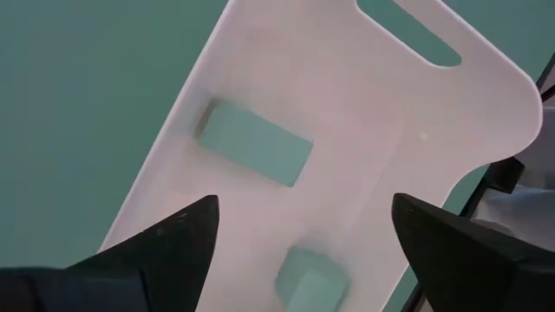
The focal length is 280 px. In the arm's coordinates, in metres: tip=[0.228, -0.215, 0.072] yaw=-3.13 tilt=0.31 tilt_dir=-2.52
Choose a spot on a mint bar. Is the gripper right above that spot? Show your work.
Mint bar: at (252, 142)
Where the gripper would land: (268, 171)
Error right in the picture ≈ -0.010 m
Error up in the picture ≈ 0.019 m
Picture right, in the arm's axes = (cos(yaw), sin(yaw)) = (cos(-3.13), sin(-3.13)) = (-1.000, -0.012)
Picture up, in the arm's axes = (-sin(yaw), cos(yaw)) = (0.012, -1.000)
Move = error right · picture right + error up · picture up = -0.010 · (-1.000, -0.012) + 0.019 · (0.012, -1.000) = (0.010, -0.019) m
Target = tip + move = (0.228, -0.215) + (0.010, -0.019) = (0.238, -0.234) m
Length of the move = √(0.010² + (-0.019)²) = 0.021 m
Lined up (within 0.02 m)? 0.021 ≥ 0.02, so no
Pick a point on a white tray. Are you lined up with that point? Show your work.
White tray: at (364, 130)
Where the gripper would land: (268, 171)
Error right in the picture ≈ 0.068 m
Error up in the picture ≈ 0.024 m
Picture right, in the arm's axes = (cos(yaw), sin(yaw)) = (cos(-3.13), sin(-3.13)) = (-1.000, -0.012)
Picture up, in the arm's axes = (-sin(yaw), cos(yaw)) = (0.012, -1.000)
Move = error right · picture right + error up · picture up = 0.068 · (-1.000, -0.012) + 0.024 · (0.012, -1.000) = (-0.068, -0.025) m
Target = tip + move = (0.228, -0.215) + (-0.068, -0.025) = (0.160, -0.240) m
Length of the move = √((-0.068)² + (-0.025)²) = 0.072 m
Lined up (within 0.02 m)? 0.072 ≥ 0.02, so no
